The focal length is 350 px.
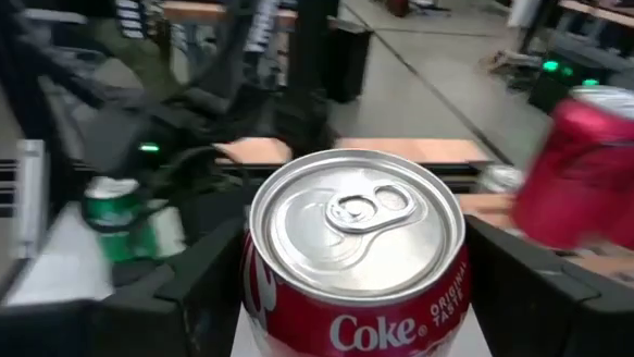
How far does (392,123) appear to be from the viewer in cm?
279.5

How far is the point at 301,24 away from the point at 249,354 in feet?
1.257

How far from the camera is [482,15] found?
5.531 m

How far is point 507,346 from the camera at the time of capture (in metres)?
0.081

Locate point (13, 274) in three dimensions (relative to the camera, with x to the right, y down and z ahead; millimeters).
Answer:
(-369, 117, 428)

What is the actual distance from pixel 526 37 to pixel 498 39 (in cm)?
113.3

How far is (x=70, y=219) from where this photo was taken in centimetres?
51.1

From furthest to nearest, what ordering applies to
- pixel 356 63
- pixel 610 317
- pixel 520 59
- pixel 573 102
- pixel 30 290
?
pixel 520 59 > pixel 356 63 > pixel 30 290 > pixel 573 102 > pixel 610 317

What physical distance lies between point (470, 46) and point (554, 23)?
117.4 centimetres

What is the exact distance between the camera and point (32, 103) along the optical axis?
463mm

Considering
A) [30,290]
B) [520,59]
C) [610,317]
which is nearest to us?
[610,317]

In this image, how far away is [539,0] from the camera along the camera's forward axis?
12.449 feet

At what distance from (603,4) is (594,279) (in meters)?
4.254

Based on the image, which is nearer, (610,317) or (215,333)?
(610,317)

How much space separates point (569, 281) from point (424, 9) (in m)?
6.331

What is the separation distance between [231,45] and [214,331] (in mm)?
310

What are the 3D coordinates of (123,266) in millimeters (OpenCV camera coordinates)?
(-226, 102, 411)

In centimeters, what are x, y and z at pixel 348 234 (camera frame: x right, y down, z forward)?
(0.8, 1.4, 8.8)

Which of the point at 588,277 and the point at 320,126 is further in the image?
the point at 320,126

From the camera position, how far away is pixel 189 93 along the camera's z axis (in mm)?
340

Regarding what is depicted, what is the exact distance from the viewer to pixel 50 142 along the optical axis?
496mm

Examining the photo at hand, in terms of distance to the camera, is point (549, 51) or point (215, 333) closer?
point (215, 333)

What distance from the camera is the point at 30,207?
45.5cm
